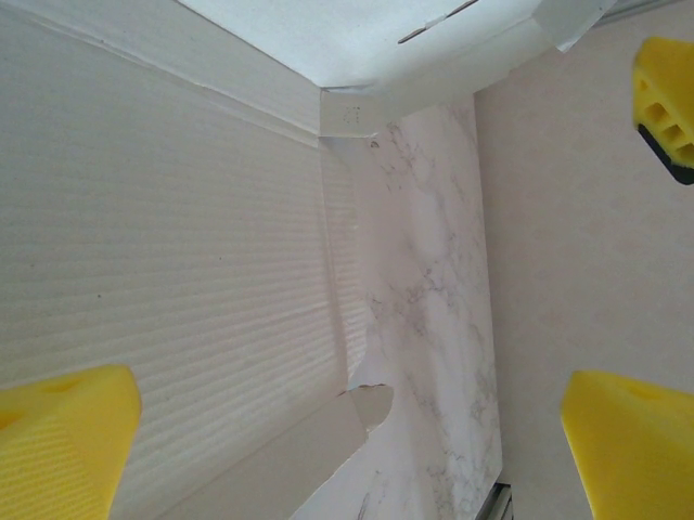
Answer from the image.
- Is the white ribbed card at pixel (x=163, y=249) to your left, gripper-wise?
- Yes
